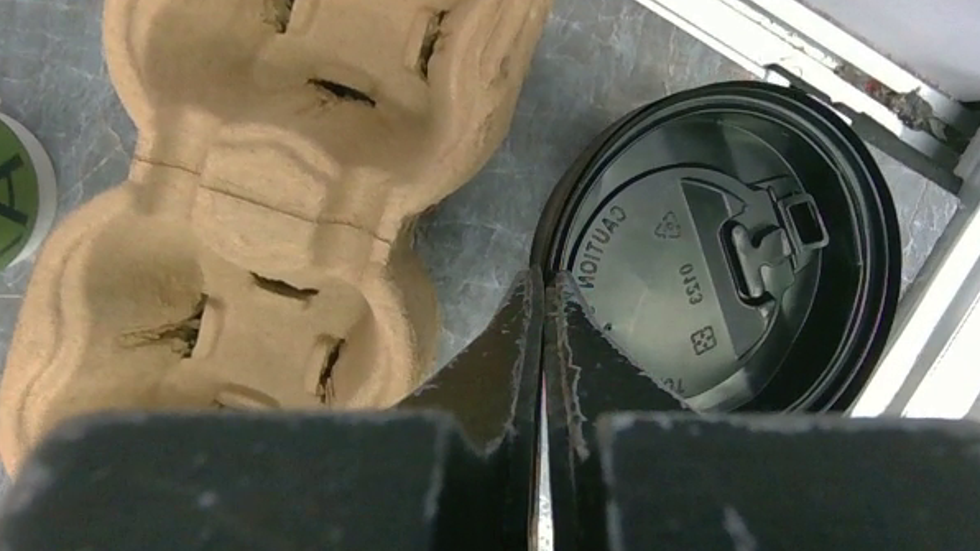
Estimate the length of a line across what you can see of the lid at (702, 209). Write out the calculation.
Actual span ≈ 8.3 cm
Endpoints: (608, 130), (877, 358)
Span in pixels = sqrt((877 - 608)^2 + (358 - 130)^2) = 353 px
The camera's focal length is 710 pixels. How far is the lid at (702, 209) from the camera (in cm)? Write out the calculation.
Distance = focal length * actual span / span in pixels = 710 * 8.3 / 353 = 16.7 cm
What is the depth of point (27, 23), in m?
0.251
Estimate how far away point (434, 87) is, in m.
0.192
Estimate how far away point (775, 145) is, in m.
0.173
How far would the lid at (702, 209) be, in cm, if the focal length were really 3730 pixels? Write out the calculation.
Distance = focal length * actual span / span in pixels = 3730 * 8.3 / 353 = 87.7 cm
